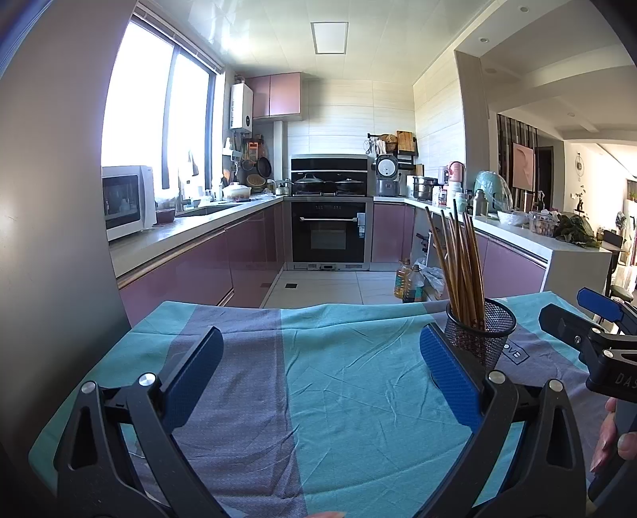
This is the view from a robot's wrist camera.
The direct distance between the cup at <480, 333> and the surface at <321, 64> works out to 289.7 cm.
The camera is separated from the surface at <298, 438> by 19.2 cm.
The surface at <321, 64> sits 208.8 cm from the camera.
